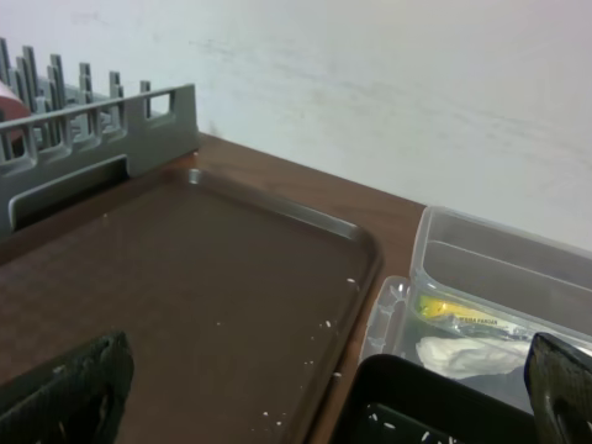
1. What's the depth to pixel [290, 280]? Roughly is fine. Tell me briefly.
Depth: 39 cm.
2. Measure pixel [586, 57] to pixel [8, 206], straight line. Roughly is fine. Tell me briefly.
roughly 63 cm
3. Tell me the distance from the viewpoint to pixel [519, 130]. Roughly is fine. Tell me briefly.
Estimated at 50 cm.
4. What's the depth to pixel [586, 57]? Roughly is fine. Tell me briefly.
About 45 cm from the camera.
